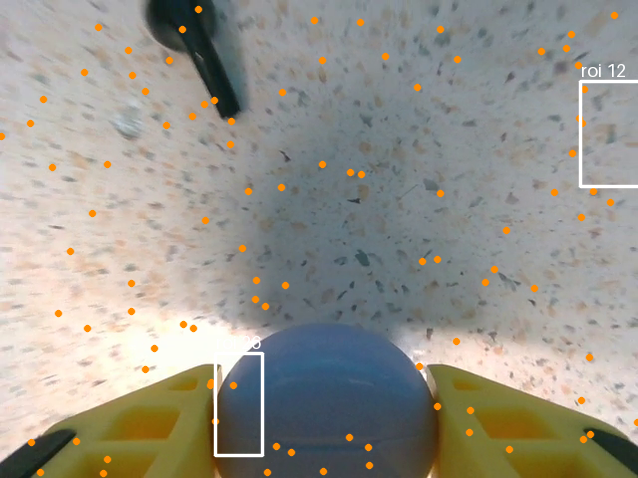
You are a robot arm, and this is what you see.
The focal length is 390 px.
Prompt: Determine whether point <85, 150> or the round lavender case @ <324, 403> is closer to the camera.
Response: the round lavender case @ <324, 403>

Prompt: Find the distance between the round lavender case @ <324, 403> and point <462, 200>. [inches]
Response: approx. 2.5 in

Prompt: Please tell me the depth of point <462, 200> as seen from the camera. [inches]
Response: approx. 4.0 in

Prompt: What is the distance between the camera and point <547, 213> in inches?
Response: approx. 4.0 in

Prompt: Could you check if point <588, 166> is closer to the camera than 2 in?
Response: no

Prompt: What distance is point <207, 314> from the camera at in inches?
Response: approx. 4.5 in

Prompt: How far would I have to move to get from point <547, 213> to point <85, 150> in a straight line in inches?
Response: approx. 4.9 in

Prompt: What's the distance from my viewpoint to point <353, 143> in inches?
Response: approx. 4.0 in

